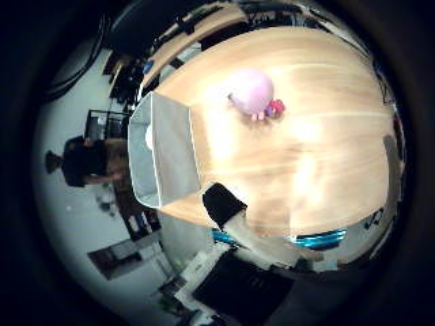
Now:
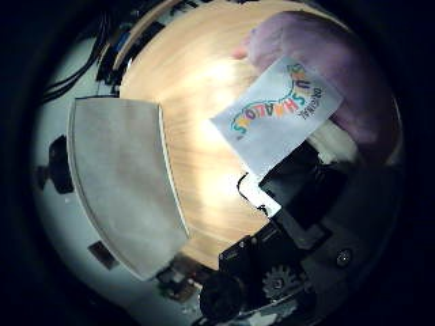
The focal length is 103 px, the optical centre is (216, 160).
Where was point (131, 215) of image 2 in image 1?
[173, 147]
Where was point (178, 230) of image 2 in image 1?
[194, 173]
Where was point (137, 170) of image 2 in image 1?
[179, 129]
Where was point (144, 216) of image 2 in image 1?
[178, 152]
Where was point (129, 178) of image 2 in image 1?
[176, 131]
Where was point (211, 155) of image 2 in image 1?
[213, 122]
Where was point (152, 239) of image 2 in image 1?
[179, 168]
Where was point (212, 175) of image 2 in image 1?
[214, 130]
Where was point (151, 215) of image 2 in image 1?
[182, 153]
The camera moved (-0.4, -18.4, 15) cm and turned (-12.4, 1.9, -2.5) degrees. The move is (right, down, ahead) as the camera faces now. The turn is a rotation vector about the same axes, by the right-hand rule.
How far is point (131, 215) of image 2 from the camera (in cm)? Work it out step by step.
Match in image 1: (173, 147)
Lens distortion: too large to triangulate
Estimated depth: about 11.2 cm
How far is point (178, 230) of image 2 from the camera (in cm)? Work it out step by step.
Match in image 1: (194, 173)
Lens distortion: too large to triangulate
Estimated depth: about 19.0 cm
